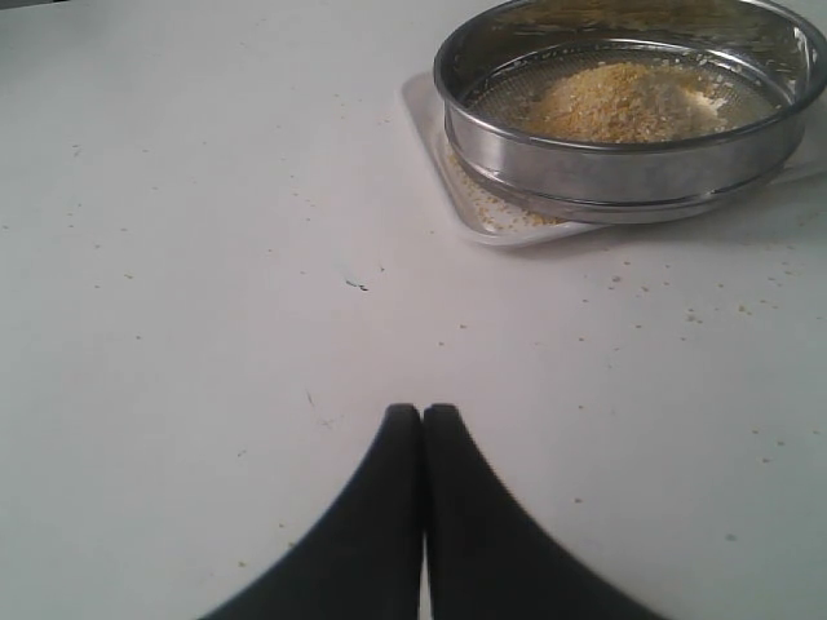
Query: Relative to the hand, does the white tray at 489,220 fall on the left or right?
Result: Confirmed: right.
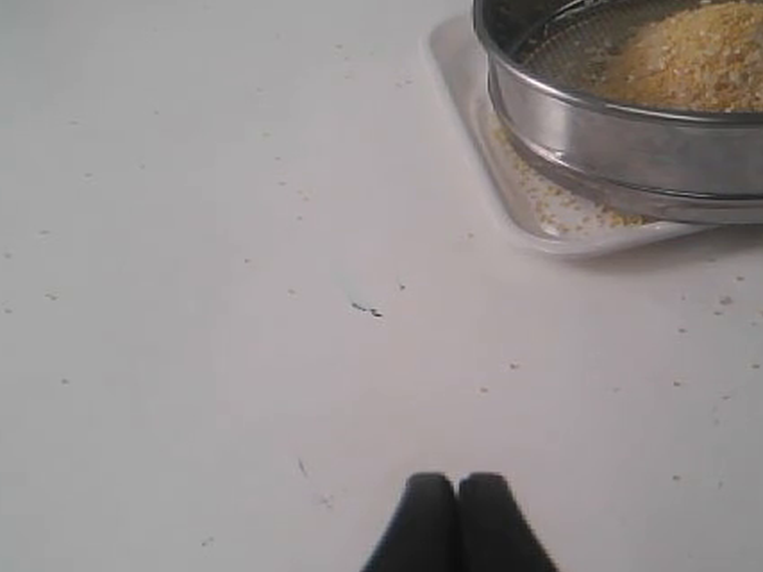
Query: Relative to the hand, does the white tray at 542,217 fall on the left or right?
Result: Confirmed: right.
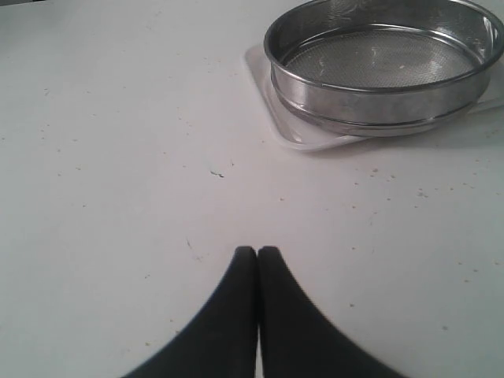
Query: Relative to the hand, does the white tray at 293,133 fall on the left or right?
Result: Confirmed: right.
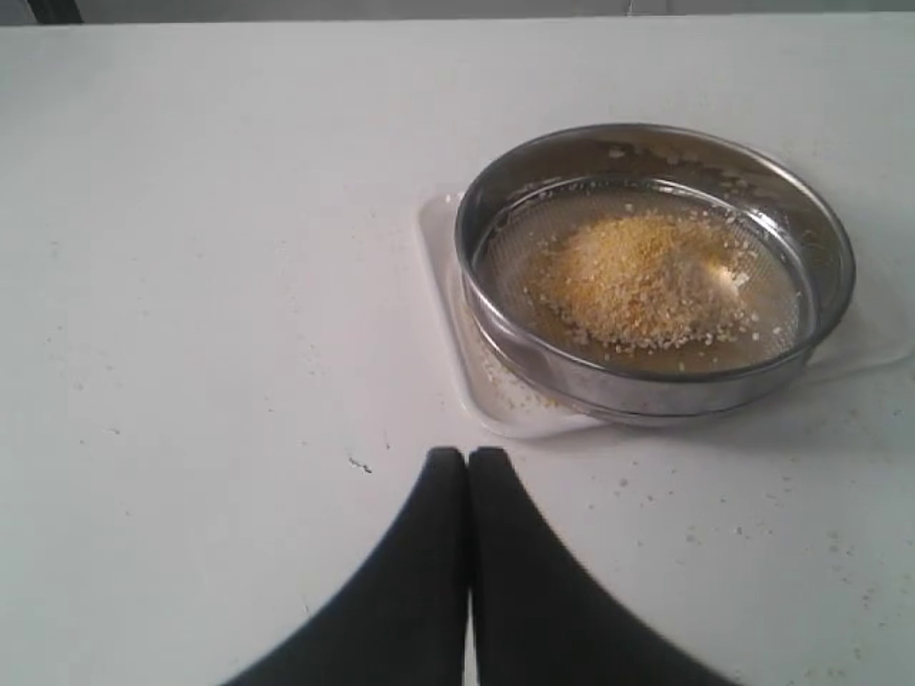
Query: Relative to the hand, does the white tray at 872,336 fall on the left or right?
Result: Confirmed: right.
